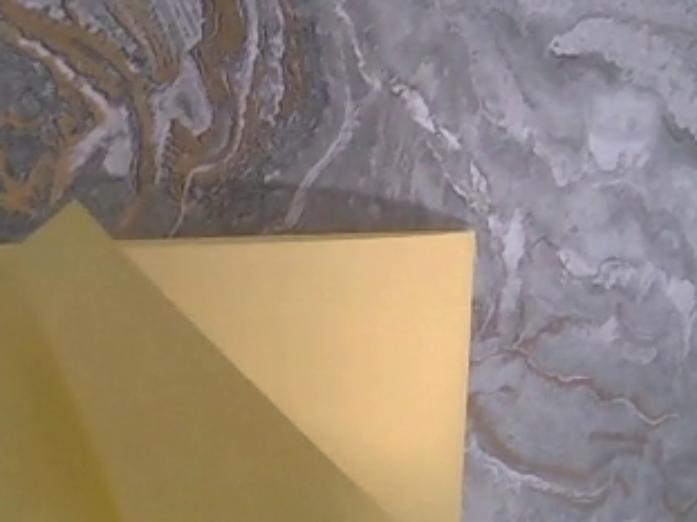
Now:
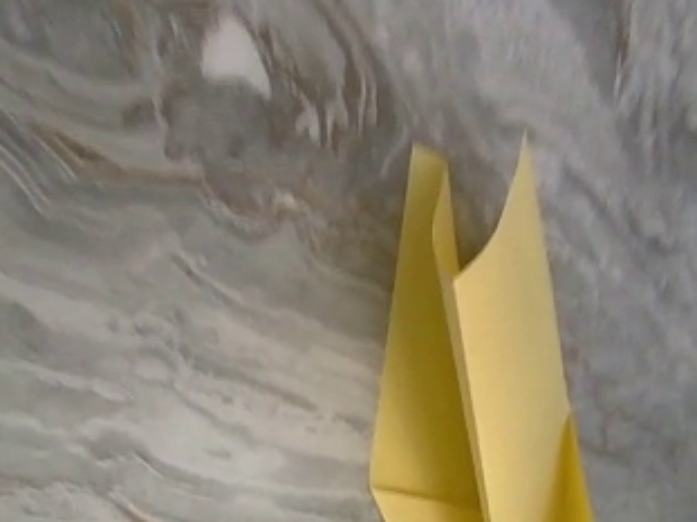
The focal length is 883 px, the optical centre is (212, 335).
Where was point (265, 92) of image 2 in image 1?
out of view
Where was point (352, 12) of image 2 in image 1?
out of view
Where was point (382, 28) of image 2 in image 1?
out of view
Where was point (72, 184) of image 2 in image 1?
out of view
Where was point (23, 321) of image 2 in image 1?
out of view
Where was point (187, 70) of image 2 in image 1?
out of view
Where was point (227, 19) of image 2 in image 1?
out of view
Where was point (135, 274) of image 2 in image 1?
out of view
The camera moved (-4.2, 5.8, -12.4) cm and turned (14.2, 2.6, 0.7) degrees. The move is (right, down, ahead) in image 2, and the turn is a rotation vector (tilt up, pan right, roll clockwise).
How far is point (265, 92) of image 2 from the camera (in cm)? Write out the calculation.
In image 1: out of view, so can't triangulate
Depth by eye ~ 21.8 cm
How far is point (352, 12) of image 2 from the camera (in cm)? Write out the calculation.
In image 1: out of view, so can't triangulate
Depth by eye ~ 24.0 cm
